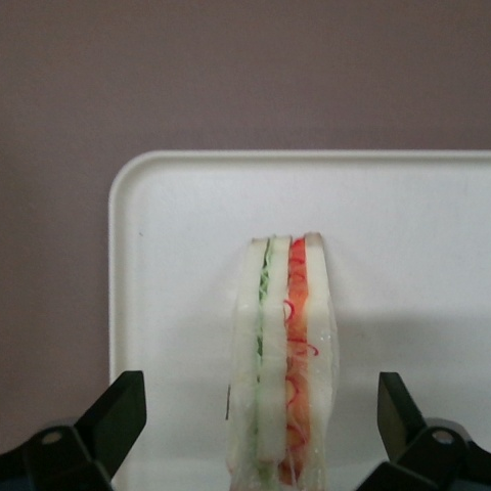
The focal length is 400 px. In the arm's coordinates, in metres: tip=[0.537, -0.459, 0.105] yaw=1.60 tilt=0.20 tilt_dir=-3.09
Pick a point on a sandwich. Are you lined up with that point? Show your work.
Sandwich: at (284, 359)
Spot straight below the gripper: (268, 364)
Gap right in the picture: about 0.008 m
Gap up in the picture: about 0.003 m
Picture right, in the arm's axes = (cos(yaw), sin(yaw)) = (cos(1.60), sin(1.60)) = (-0.029, 1.000)
Picture up, in the arm's axes = (-sin(yaw), cos(yaw)) = (-1.000, -0.029)
Move = gap right * picture right + gap up * picture up = 0.008 * (-0.029, 1.000) + 0.003 * (-1.000, -0.029) = (-0.003, 0.008) m
Goal = tip + move = (0.537, -0.459) + (-0.003, 0.008) = (0.534, -0.451) m
Length of the move = sqrt((-0.003)^2 + 0.008^2) = 0.009 m
Lined up (within 0.02 m)? 0.009 < 0.02, so yes
